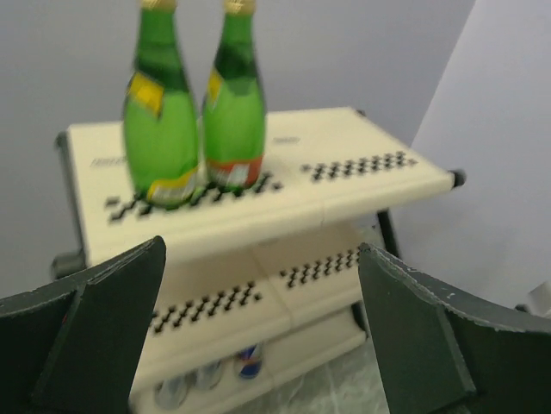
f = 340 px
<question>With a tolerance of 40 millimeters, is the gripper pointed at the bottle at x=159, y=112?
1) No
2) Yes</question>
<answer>1</answer>
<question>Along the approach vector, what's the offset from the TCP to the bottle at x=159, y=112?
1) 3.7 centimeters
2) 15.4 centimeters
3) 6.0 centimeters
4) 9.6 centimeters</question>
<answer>2</answer>
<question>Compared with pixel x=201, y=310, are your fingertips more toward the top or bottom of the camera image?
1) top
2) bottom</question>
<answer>1</answer>
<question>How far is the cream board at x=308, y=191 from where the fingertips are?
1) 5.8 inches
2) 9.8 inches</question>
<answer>2</answer>
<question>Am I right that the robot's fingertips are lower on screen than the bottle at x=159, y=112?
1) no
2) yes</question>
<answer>2</answer>
